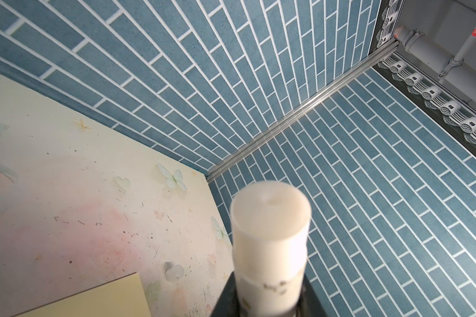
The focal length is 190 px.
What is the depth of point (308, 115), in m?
0.834
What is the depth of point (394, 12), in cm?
69.1
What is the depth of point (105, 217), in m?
0.345
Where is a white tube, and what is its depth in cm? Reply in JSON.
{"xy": [270, 206], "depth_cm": 5.9}
